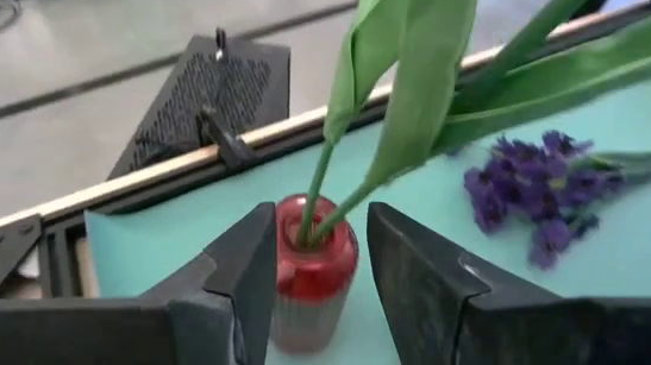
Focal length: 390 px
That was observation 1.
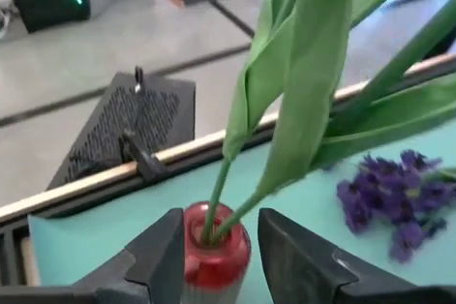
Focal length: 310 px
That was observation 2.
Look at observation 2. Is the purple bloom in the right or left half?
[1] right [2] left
[1]
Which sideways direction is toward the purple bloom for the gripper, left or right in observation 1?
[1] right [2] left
[1]
